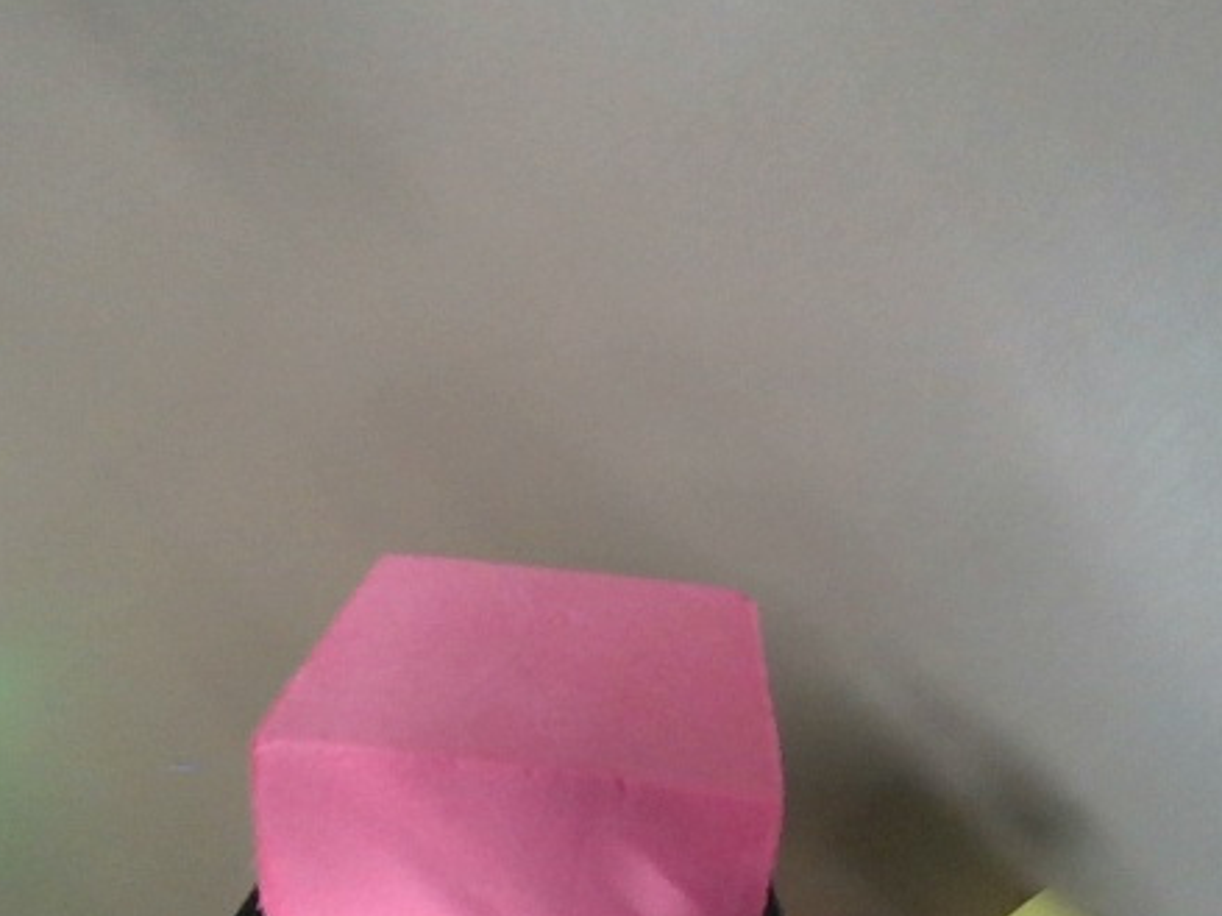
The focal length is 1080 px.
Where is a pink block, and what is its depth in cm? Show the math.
Pixel: (519, 780)
Edge pixels: (260, 844), (763, 900)
Size in pixels = √((763 - 260)² + (900 - 844)²) = 506 px
Actual size ≈ 5.6 cm
Distance from the camera = focal length × actual size / size in pixels = 1080 × 5.6 / 506 = 12.0 cm
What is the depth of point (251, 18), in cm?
41.8
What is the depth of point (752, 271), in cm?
42.7
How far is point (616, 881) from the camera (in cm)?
11.6
